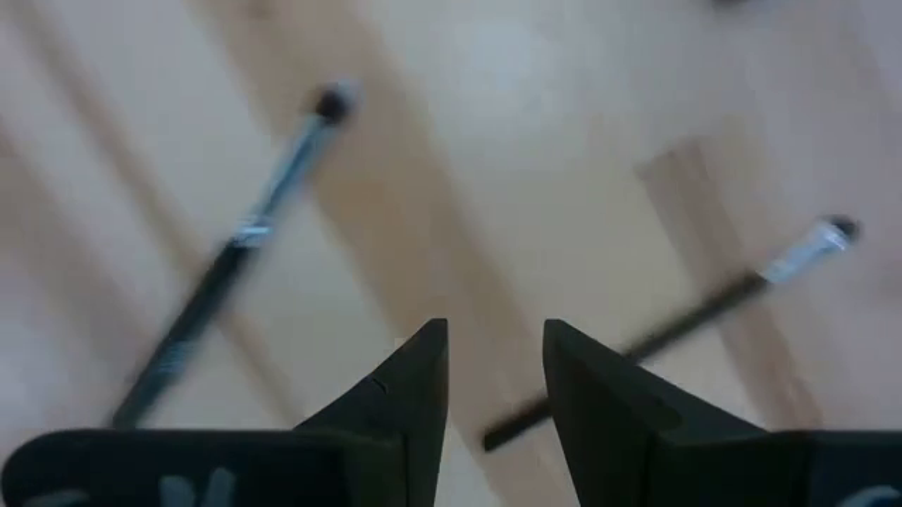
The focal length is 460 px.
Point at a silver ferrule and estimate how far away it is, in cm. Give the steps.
Position in the image: (825, 241)
Endpoints: (773, 283), (840, 229)
Size in the image = √((840 - 773)² + (283 - 229)²) = 86 px
True size ≈ 2.9 cm
Distance from the camera = focal length × true size / size in the image = 460 × 2.9 / 86 = 15.5 cm
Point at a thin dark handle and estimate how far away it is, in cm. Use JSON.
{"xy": [750, 286], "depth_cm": 15.1}
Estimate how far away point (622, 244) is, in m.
0.14
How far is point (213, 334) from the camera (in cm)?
13.4
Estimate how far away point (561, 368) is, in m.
0.09
